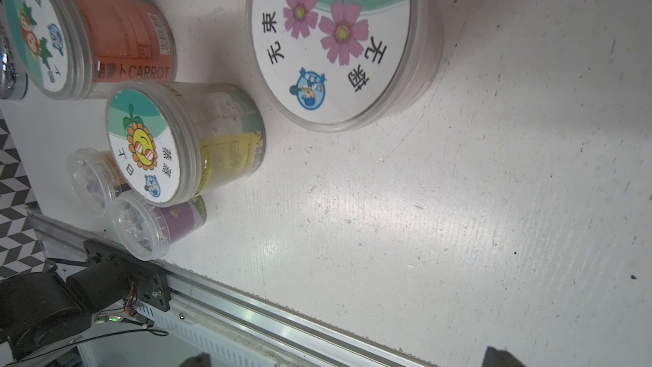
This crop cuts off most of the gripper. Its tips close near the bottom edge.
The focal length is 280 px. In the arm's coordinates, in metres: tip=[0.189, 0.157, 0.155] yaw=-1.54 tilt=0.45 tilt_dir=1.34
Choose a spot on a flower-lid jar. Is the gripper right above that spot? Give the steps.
Flower-lid jar: pixel (340, 30)
Spot straight below the gripper: (411, 212)
Error right in the picture: about -0.024 m
Error up in the picture: about 0.103 m
Picture right, in the arm's axes = (cos(yaw), sin(yaw)) = (cos(-1.54), sin(-1.54)) = (0.031, -1.000)
Picture up, in the arm's axes = (-sin(yaw), cos(yaw)) = (1.000, 0.031)
Move = error right * picture right + error up * picture up = -0.024 * (0.031, -1.000) + 0.103 * (1.000, 0.031) = (0.102, 0.027) m
New position = tip + move = (0.189, 0.157) + (0.102, 0.027) = (0.291, 0.184) m
Length of the move = sqrt(0.102^2 + 0.027^2) = 0.106 m
Lined up (within 0.02 m)? 0.106 >= 0.02, so no
